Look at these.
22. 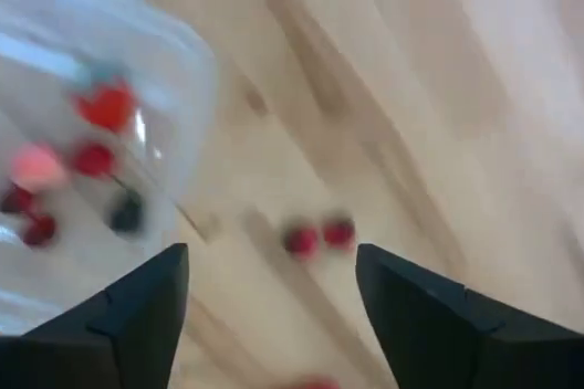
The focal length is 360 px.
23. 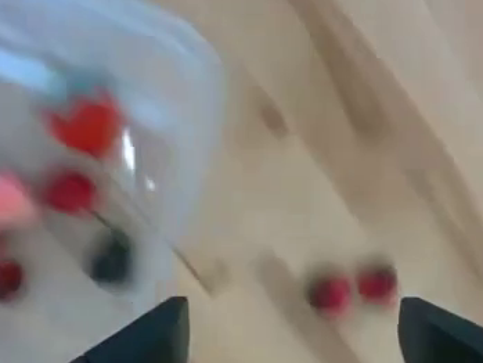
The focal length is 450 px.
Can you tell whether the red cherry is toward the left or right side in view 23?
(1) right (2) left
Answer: (2) left
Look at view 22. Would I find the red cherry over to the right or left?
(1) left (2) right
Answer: (1) left
